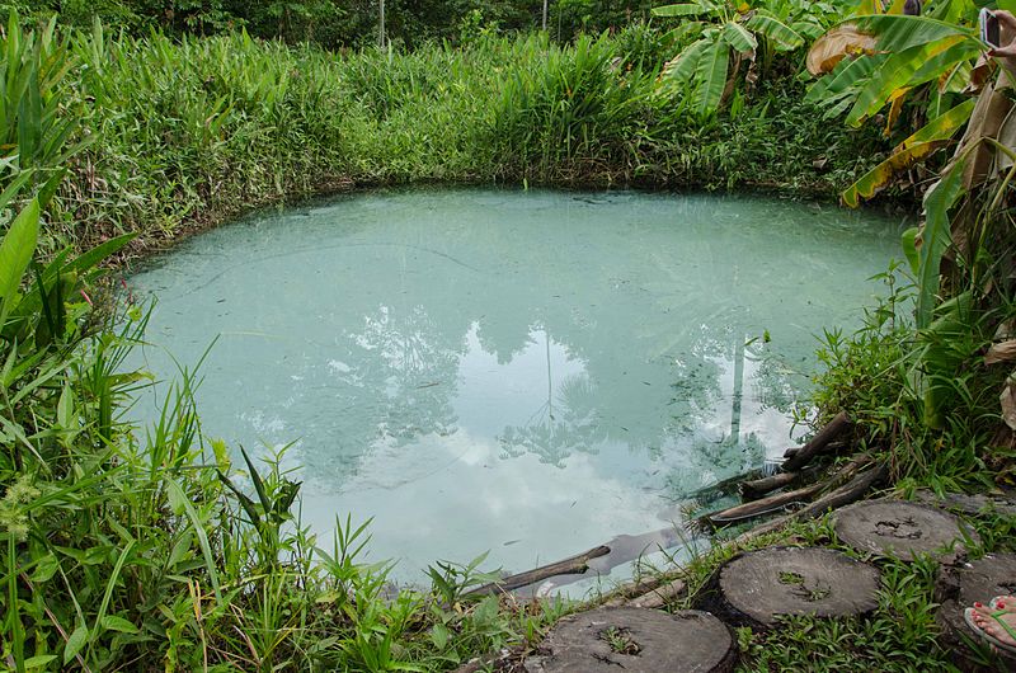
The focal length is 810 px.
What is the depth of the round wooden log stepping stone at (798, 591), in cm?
139.6
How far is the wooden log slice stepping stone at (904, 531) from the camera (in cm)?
156.9
